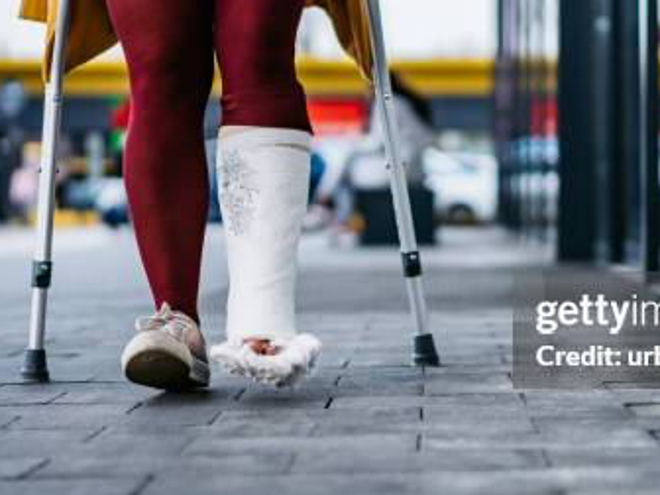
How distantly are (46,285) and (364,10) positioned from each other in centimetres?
89

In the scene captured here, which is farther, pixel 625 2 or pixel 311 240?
pixel 311 240

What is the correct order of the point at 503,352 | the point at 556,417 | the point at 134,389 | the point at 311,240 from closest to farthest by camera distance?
1. the point at 556,417
2. the point at 134,389
3. the point at 503,352
4. the point at 311,240

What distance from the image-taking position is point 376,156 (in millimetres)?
12450

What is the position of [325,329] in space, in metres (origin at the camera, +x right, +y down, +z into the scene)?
(-0.01, 0.24, 4.06)

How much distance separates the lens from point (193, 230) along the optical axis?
8.81ft

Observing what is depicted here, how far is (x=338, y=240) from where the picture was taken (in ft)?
40.6

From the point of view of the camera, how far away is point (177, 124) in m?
2.67

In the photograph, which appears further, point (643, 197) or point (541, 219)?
point (541, 219)

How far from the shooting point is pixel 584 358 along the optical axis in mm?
3090

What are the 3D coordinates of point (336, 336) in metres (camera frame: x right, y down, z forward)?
(0.02, 0.25, 3.81)

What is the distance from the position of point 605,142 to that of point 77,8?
4465 millimetres

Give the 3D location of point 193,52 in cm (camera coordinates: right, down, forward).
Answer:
(-27, -38, 268)

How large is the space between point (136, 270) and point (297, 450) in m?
6.06

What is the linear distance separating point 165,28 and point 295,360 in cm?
69

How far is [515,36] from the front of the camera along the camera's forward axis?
44.6 ft

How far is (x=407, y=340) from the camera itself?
365cm

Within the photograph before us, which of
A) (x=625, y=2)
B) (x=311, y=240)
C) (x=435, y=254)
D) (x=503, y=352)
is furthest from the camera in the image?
(x=311, y=240)

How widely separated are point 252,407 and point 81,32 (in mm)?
961

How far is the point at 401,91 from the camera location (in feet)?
36.0

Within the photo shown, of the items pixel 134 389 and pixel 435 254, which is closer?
pixel 134 389

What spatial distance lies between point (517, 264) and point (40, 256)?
5274 millimetres

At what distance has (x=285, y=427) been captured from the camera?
7.43ft
